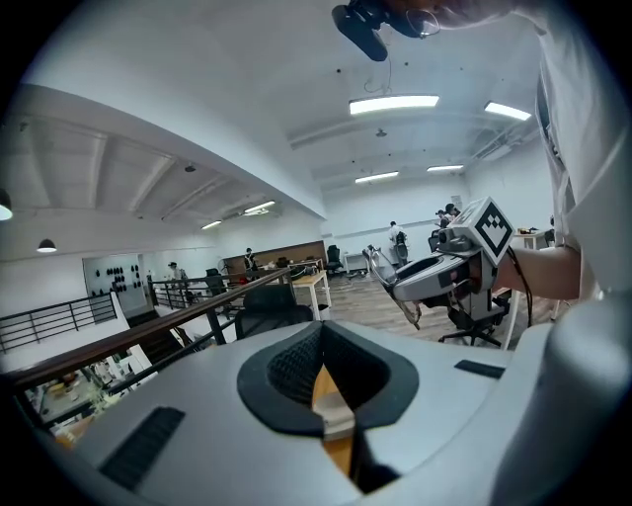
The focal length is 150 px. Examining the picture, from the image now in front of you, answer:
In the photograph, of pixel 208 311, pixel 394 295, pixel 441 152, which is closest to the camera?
pixel 394 295

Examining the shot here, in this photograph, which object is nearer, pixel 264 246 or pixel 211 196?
pixel 211 196

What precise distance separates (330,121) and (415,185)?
4117mm

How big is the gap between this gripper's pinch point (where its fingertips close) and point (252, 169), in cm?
184.4

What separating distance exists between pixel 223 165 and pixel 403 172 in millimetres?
5450

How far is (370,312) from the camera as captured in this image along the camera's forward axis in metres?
2.396

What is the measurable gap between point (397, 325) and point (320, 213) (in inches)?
142.52

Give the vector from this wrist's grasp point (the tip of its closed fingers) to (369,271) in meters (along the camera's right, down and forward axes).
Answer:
(1.825, 0.655, 5.060)

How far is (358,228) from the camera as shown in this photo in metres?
5.338

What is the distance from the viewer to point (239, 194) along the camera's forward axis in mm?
4353

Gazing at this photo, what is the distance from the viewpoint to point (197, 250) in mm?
5574

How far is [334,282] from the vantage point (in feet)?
15.550

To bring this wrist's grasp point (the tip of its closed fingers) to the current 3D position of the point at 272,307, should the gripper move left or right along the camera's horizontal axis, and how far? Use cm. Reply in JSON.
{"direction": "left", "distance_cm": 30.3}

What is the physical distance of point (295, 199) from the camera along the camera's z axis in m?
2.685

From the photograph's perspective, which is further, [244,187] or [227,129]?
[244,187]

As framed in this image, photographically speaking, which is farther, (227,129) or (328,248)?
(328,248)

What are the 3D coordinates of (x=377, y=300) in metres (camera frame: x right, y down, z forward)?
(1.177, 0.986, 2.786)

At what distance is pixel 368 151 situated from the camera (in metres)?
3.510

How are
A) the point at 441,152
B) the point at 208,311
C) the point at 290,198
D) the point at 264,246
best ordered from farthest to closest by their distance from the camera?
1. the point at 264,246
2. the point at 441,152
3. the point at 290,198
4. the point at 208,311

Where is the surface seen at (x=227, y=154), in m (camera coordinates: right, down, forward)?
(-0.839, -0.895, 1.113)

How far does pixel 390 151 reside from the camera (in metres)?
3.540

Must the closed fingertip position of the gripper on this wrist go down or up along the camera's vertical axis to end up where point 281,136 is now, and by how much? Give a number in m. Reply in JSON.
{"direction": "up", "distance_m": 2.241}

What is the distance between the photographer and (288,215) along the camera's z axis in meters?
5.735

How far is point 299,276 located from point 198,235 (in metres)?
6.134

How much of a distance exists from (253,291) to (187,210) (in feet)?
18.689

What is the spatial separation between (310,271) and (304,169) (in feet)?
8.797

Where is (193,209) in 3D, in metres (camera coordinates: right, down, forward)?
(-4.515, -1.533, 4.348)
